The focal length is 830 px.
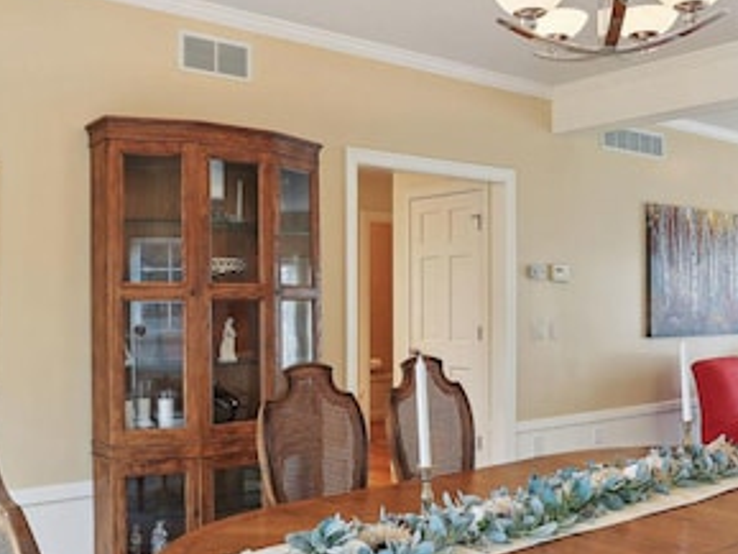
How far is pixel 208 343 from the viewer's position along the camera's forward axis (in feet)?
12.0

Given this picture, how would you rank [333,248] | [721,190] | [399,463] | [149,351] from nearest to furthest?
[399,463]
[149,351]
[333,248]
[721,190]

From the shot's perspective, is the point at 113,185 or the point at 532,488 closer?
the point at 532,488

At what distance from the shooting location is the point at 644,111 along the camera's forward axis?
16.6ft

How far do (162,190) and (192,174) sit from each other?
152 mm

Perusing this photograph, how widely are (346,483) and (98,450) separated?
52.3 inches

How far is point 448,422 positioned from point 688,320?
402cm

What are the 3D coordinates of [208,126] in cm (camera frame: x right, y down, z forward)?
(-70, -65, 367)

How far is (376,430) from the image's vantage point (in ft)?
25.1

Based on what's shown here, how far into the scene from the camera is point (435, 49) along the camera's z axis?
4779 millimetres

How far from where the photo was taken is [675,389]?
6.39m

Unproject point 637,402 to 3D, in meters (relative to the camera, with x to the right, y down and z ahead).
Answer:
(2.01, 0.94, 6.11)

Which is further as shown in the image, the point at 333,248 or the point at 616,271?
the point at 616,271

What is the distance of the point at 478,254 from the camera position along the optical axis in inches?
217

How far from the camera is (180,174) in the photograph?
3644 millimetres

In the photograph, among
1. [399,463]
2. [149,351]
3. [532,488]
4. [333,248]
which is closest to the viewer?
[532,488]

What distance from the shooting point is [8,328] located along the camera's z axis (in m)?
3.55

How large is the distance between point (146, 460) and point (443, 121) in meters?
2.68

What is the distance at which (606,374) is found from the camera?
19.5 ft

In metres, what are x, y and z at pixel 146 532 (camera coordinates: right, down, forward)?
(-0.97, 1.12, 3.62)

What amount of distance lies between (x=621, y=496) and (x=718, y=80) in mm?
3260

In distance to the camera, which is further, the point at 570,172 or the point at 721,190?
the point at 721,190

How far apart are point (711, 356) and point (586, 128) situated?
252cm
